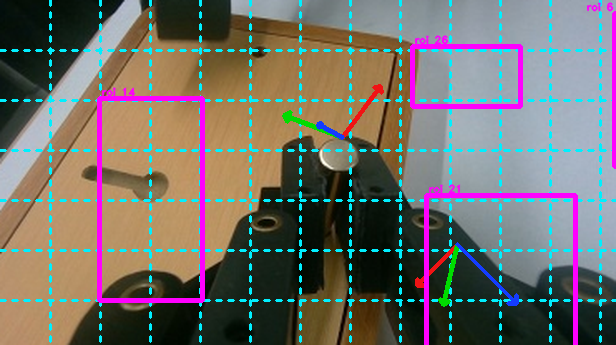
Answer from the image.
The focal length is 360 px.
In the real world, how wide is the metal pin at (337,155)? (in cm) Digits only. 1.0
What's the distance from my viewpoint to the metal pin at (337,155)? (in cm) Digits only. 9.5
